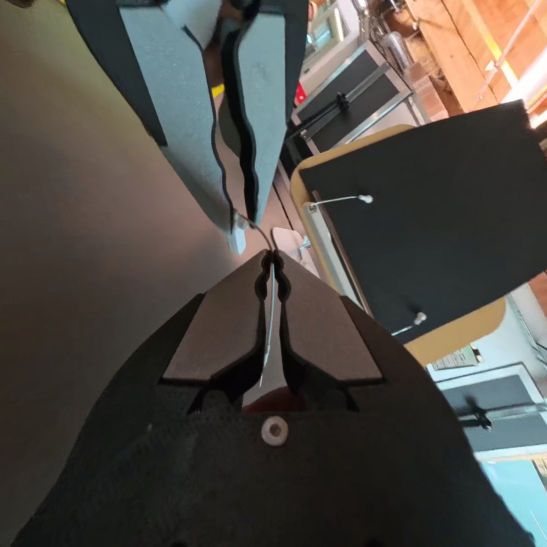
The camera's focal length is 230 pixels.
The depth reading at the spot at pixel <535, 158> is 40.1 cm.
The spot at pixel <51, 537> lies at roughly 3.9 cm from the camera.
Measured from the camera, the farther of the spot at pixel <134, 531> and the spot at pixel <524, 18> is the spot at pixel <524, 18>.
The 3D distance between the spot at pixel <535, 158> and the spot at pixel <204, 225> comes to 57.3 cm.
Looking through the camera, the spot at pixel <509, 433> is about 64.6 cm away.
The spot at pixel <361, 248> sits 32.7 cm from the camera.
